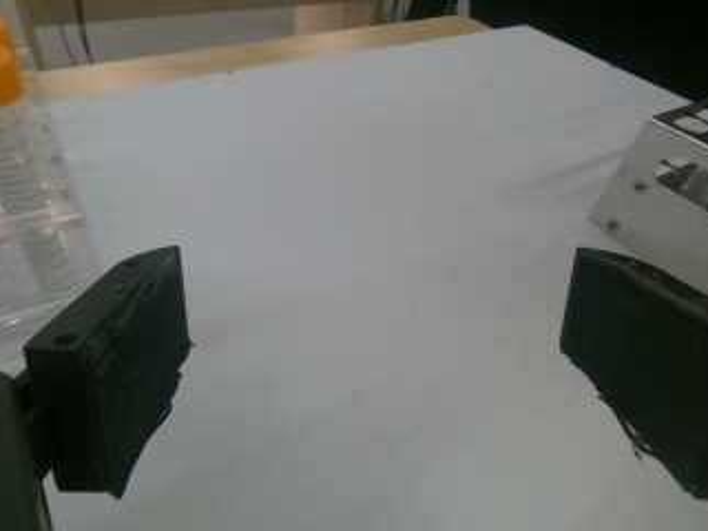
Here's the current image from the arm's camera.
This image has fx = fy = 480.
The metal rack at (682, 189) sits 279 millimeters from the camera.
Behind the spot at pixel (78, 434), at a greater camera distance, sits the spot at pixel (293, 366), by 147 millimeters.
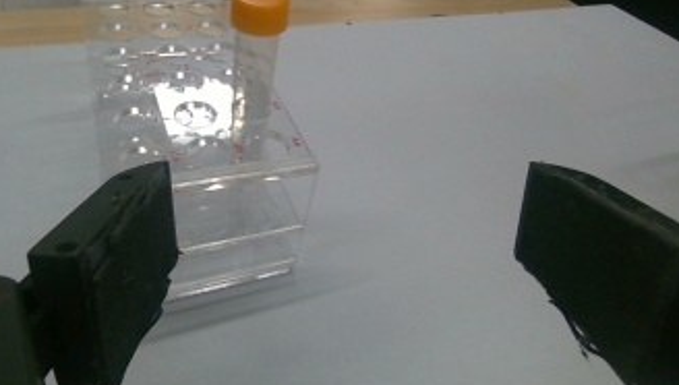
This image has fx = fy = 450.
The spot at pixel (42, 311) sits 61 millimeters from the camera.
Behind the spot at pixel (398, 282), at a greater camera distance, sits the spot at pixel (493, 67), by 185 millimeters.
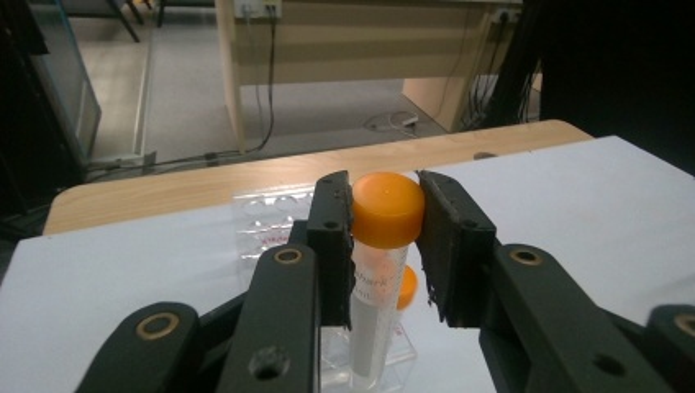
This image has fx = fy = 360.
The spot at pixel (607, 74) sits 1154 millimeters from the camera.
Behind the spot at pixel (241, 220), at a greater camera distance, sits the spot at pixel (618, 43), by 845 millimeters.
